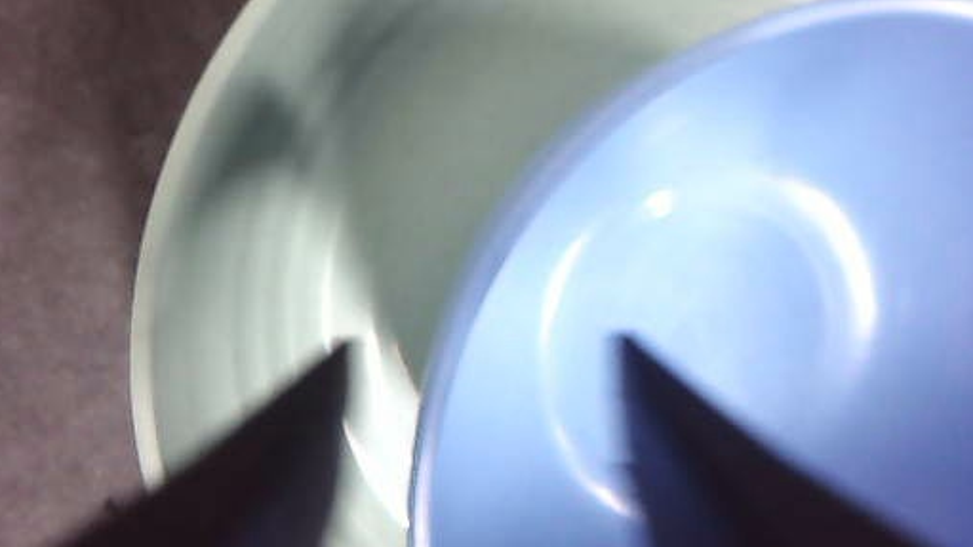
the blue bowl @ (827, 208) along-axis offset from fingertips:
51mm
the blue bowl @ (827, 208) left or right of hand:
Right
